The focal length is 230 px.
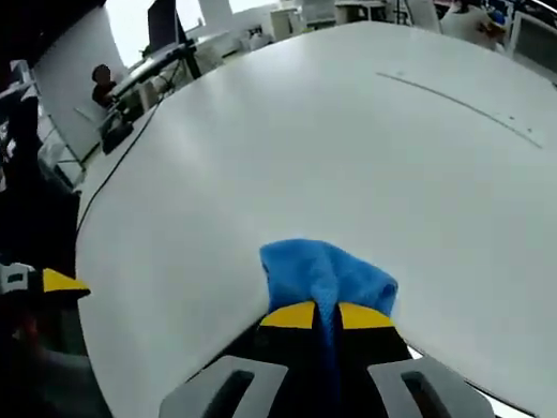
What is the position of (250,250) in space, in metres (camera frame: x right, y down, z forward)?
(-0.023, 0.032, 0.174)

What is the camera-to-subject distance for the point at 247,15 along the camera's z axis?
3.517 m

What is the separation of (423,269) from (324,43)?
623 millimetres

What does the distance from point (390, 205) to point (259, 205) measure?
0.110 meters

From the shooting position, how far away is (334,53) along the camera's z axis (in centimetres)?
41.7

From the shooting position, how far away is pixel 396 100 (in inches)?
9.73

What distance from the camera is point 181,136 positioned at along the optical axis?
32.9cm

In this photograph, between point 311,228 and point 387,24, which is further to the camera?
point 387,24

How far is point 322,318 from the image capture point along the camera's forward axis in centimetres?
9.8

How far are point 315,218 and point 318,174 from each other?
0.047 metres

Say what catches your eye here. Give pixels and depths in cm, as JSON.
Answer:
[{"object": "blue cloth", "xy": [325, 274], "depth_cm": 11.6}, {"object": "table", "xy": [389, 154], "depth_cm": 19.3}]

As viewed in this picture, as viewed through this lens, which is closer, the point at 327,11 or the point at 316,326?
the point at 316,326

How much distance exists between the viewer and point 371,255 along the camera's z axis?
0.472 ft

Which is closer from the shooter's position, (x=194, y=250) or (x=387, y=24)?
(x=194, y=250)

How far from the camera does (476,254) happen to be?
11.5 centimetres

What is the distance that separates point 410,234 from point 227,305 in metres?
0.143

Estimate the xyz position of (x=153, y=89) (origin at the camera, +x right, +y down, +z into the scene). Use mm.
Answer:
(-1433, -1263, 1962)

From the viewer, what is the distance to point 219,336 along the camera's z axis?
0.139m
